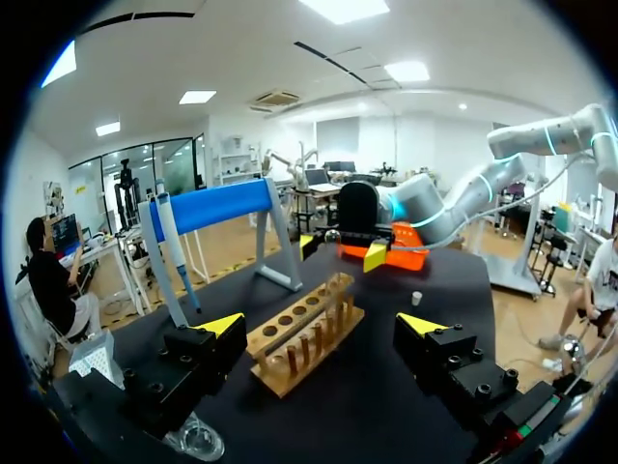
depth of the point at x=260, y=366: 9.9 in
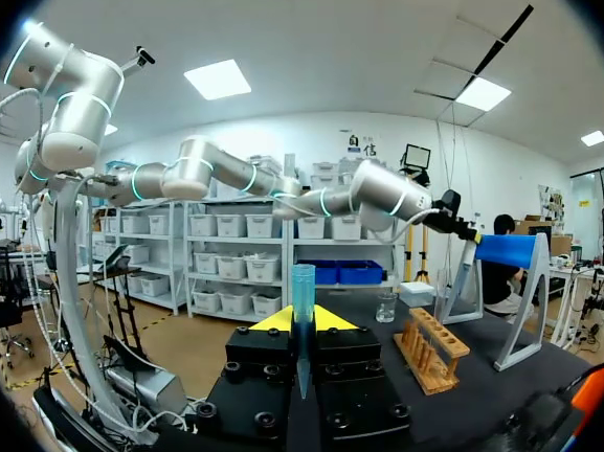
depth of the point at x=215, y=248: 105.9 in
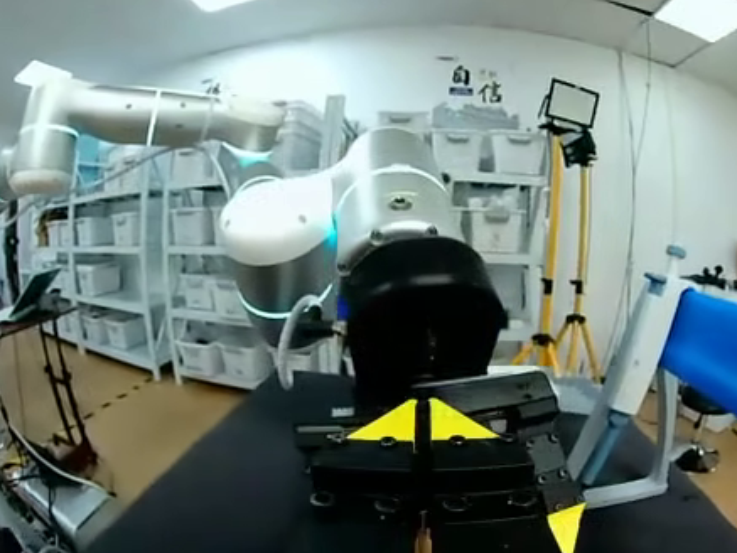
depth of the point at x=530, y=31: 77.8 in
